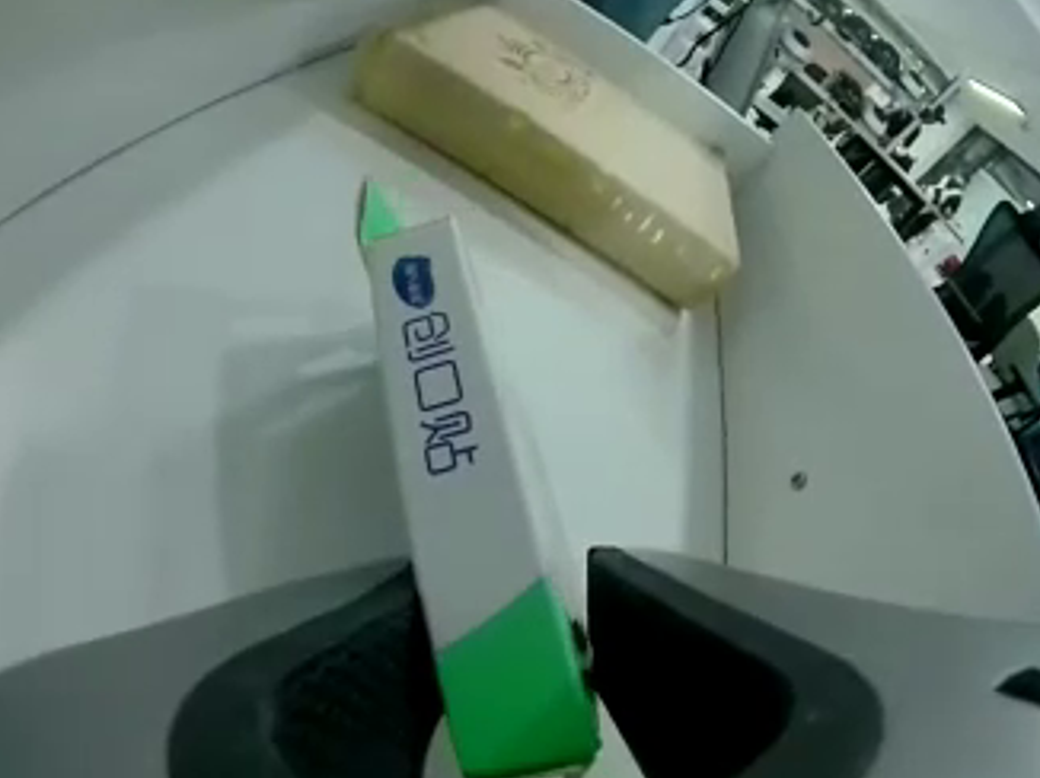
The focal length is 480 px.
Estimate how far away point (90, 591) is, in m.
0.085
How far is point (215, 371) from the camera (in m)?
0.131
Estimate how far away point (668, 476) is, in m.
0.189
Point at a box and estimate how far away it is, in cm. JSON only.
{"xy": [441, 447], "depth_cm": 9.0}
